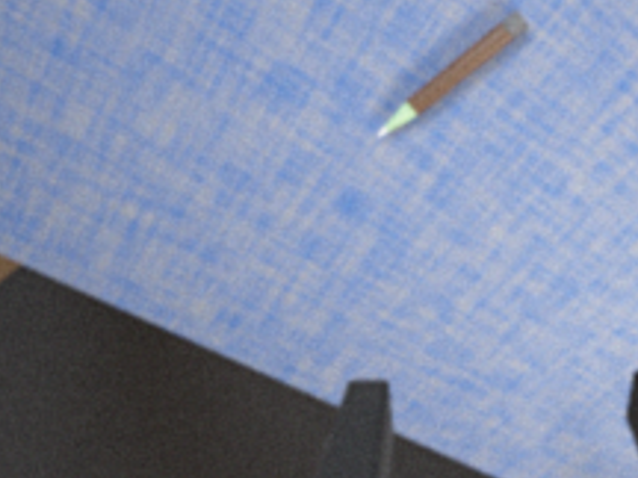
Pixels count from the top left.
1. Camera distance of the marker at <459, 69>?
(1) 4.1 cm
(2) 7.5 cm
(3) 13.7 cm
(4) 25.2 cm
4
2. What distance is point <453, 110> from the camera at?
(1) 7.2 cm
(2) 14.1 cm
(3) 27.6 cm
3
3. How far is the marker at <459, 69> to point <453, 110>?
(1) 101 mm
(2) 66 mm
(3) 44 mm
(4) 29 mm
4
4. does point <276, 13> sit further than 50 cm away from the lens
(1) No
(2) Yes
1
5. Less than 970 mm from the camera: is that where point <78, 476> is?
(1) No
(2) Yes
2
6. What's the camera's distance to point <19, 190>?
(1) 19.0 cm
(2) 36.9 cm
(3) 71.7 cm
2
